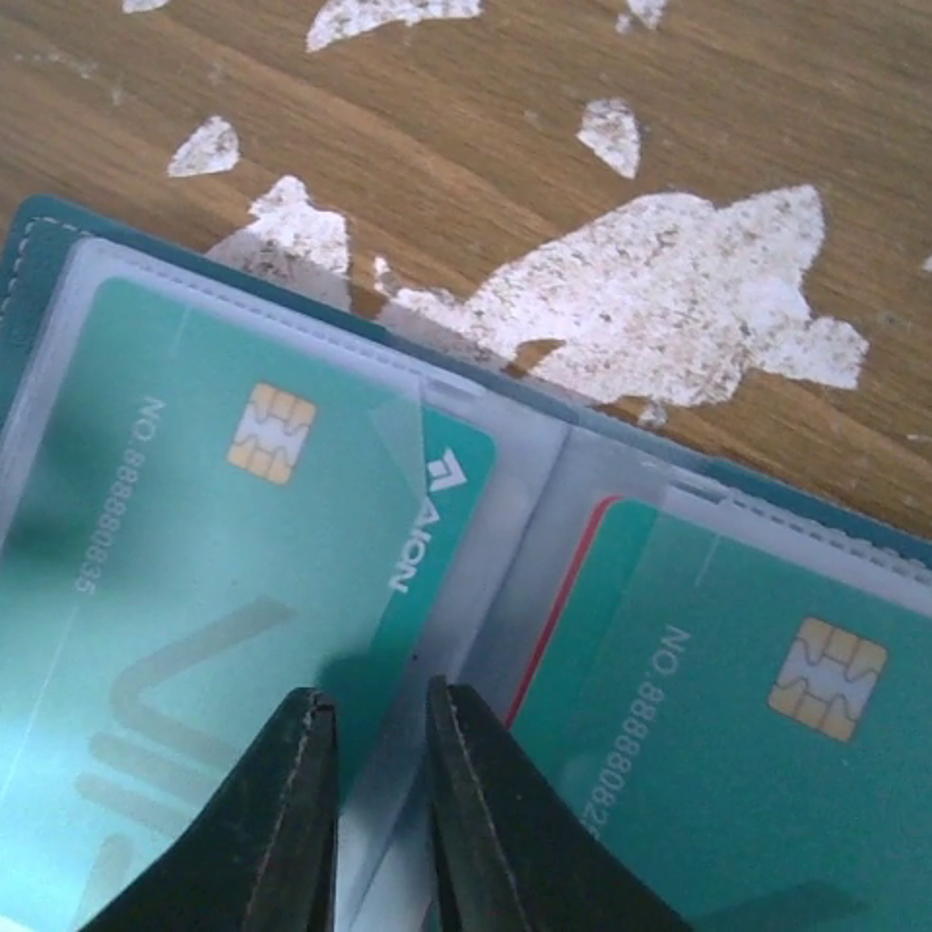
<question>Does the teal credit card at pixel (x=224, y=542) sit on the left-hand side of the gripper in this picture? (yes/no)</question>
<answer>yes</answer>
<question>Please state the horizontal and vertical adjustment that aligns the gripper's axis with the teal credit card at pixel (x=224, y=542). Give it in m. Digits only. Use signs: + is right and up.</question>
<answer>[-0.020, 0.022]</answer>
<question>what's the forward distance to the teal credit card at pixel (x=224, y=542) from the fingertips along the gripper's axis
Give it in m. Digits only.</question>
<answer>0.009</answer>
